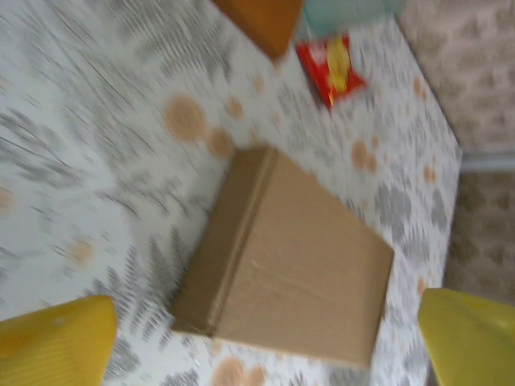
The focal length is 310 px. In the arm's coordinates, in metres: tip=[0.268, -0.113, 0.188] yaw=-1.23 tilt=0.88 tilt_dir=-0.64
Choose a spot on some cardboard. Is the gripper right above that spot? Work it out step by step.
Cardboard: pixel (288, 273)
Where the gripper would land: (87, 244)
Error right in the picture ≈ 0.150 m
Error up in the picture ≈ -0.040 m
Picture right, in the arm's axes = (cos(yaw), sin(yaw)) = (cos(-1.23), sin(-1.23)) = (0.334, -0.942)
Picture up, in the arm's axes = (-sin(yaw), cos(yaw)) = (0.942, 0.334)
Move = error right * picture right + error up * picture up = 0.150 * (0.334, -0.942) + (-0.040) * (0.942, 0.334) = (0.012, -0.155) m
New position = tip + move = (0.268, -0.113) + (0.012, -0.155) = (0.280, -0.268) m
Distance to move = sqrt(0.012^2 + (-0.155)^2) = 0.155 m
Lined up (within 0.02 m)? 0.155 >= 0.02, so no
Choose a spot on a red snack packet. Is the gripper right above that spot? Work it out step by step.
Red snack packet: pixel (324, 58)
Where the gripper would land: (87, 244)
Error right in the picture ≈ 0.251 m
Error up in the picture ≈ 0.192 m
Picture right, in the arm's axes = (cos(yaw), sin(yaw)) = (cos(-1.23), sin(-1.23)) = (0.334, -0.942)
Picture up, in the arm's axes = (-sin(yaw), cos(yaw)) = (0.942, 0.334)
Move = error right * picture right + error up * picture up = 0.251 * (0.334, -0.942) + 0.192 * (0.942, 0.334) = (0.265, -0.172) m
New position = tip + move = (0.268, -0.113) + (0.265, -0.172) = (0.533, -0.285) m
Distance to move = sqrt(0.265^2 + (-0.172)^2) = 0.316 m
Lined up (within 0.02 m)? 0.316 >= 0.02, so no
